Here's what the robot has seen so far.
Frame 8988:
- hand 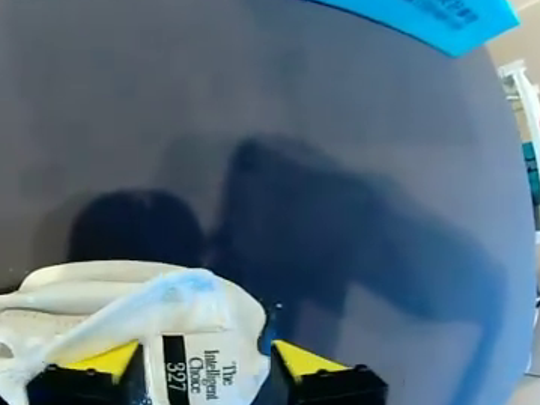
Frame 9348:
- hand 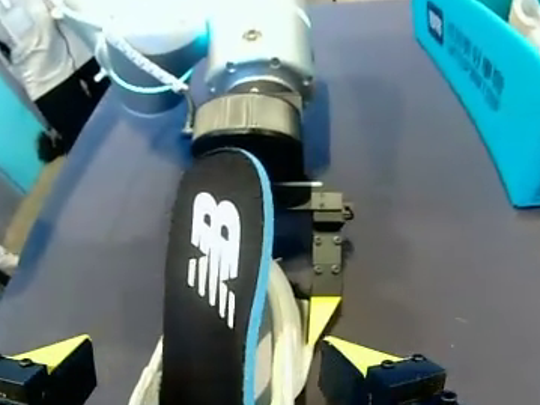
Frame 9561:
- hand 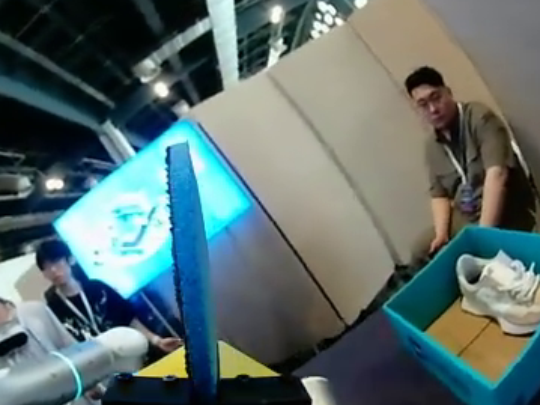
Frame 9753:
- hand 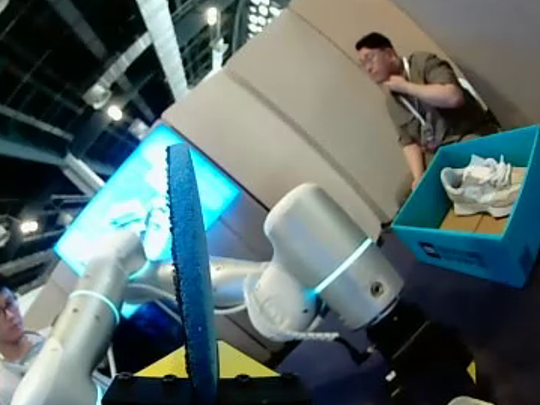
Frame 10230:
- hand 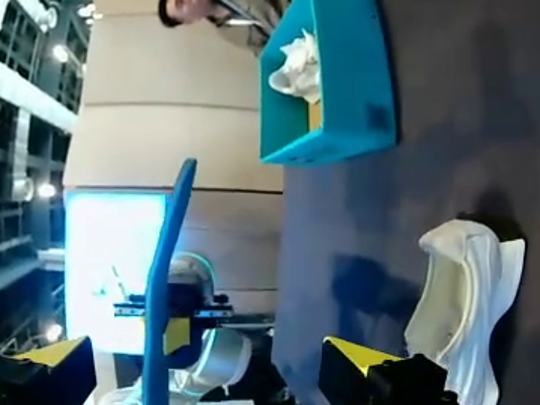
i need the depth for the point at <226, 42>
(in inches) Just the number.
88.1
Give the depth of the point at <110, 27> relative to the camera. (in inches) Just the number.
78.0
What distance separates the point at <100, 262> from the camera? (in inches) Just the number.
67.3
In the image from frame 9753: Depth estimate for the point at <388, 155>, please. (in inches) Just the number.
95.0
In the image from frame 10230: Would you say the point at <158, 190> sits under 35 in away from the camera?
No
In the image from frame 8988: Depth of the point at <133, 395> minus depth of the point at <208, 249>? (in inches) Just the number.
-3.8
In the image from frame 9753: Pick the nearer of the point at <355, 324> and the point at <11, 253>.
point at <355, 324>
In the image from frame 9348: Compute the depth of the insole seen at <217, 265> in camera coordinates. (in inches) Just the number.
5.3
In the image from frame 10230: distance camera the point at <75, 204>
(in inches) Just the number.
65.9
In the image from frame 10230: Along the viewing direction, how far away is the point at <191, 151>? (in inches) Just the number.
81.8
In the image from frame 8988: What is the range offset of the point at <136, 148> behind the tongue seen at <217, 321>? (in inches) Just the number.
2.0
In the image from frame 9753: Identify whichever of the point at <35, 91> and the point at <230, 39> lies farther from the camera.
point at <230, 39>
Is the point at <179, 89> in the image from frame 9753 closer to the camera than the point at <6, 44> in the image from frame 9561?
No
